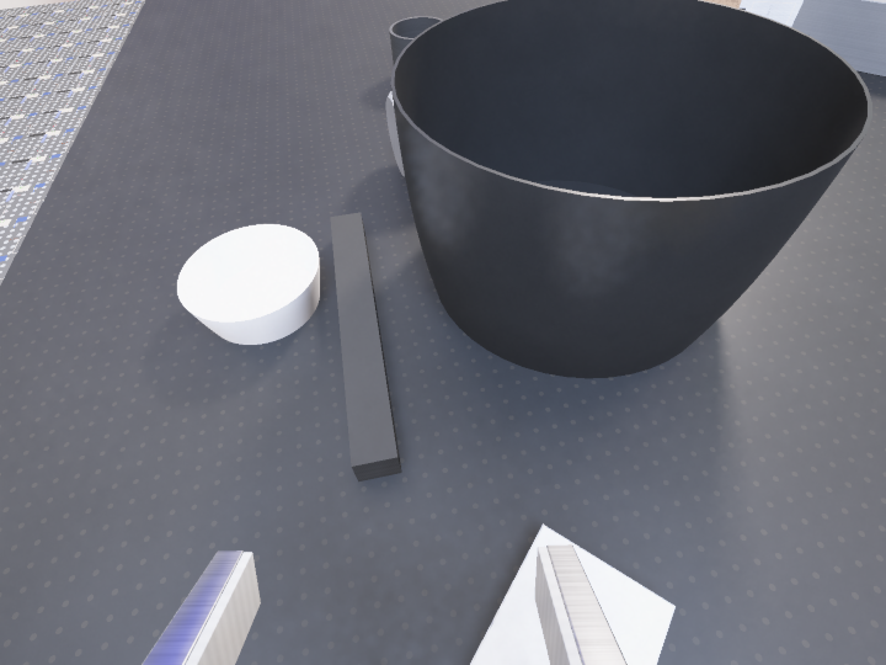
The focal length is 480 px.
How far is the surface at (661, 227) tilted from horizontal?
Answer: About 90°
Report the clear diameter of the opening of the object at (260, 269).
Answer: About 3.6 inches
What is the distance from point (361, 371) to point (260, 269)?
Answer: About 5.8 inches
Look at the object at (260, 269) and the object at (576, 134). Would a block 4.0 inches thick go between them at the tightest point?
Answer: Nope
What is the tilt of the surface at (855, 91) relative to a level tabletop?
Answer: About 89°
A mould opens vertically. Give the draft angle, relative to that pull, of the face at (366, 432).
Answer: About 90°
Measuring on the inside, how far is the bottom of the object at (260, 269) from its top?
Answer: About 1.2 inches
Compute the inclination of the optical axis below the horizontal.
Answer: About 51°
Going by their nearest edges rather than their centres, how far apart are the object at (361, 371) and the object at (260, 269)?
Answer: About 0.4 inches
